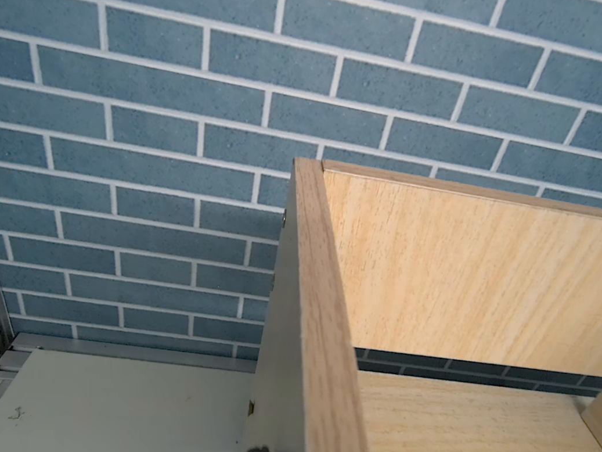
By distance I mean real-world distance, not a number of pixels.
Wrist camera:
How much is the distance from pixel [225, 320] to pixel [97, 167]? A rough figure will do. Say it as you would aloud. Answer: Twenty-four centimetres.
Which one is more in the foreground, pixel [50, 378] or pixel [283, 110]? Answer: Pixel [283, 110].
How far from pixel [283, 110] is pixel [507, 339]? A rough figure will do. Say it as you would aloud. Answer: Twenty-eight centimetres.
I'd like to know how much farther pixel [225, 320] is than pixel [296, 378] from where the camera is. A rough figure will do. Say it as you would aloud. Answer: Forty-four centimetres.
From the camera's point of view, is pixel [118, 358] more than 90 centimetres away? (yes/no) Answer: No.
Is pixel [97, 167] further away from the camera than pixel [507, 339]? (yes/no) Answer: Yes.
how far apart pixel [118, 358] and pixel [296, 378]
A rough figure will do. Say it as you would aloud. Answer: Fifty centimetres.
